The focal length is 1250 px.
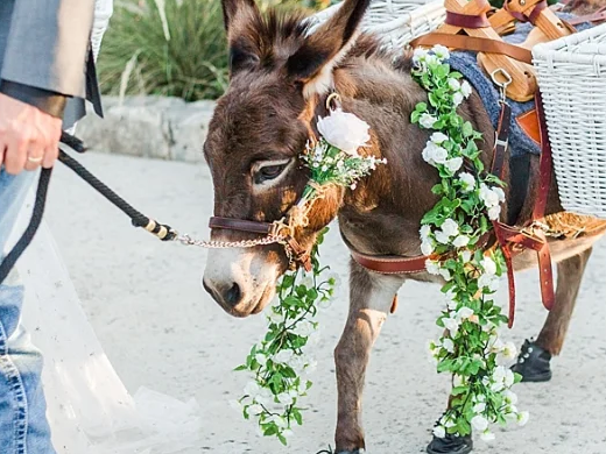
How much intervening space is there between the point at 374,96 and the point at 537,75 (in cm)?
48

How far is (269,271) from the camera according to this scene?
2943 millimetres

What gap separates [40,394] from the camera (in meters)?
2.76

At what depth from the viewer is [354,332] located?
3.47 meters

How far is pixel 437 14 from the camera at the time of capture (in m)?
3.75

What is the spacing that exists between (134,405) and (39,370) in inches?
46.0

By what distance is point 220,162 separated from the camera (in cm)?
289

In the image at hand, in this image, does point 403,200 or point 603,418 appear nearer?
point 403,200

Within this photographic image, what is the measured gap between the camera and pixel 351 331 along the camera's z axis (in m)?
3.48

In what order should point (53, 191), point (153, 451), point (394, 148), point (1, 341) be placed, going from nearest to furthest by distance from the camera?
point (1, 341), point (394, 148), point (153, 451), point (53, 191)

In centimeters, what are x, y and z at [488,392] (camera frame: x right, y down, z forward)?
(49, 44, 330)

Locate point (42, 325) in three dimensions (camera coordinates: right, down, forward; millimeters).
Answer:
(-718, 272, 3529)

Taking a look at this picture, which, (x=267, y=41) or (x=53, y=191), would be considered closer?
(x=267, y=41)

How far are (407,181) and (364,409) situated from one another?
114 centimetres

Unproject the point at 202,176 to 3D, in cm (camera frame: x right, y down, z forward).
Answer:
(-55, -28, 690)

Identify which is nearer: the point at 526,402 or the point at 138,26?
the point at 526,402

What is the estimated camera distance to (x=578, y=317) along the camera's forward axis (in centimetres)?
473

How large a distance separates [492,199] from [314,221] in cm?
50

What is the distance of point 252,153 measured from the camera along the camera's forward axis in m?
2.85

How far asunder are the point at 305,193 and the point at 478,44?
77cm

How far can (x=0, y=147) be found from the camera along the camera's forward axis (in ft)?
7.60

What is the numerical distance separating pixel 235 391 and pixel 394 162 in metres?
1.41

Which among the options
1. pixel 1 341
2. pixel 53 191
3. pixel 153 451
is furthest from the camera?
pixel 53 191
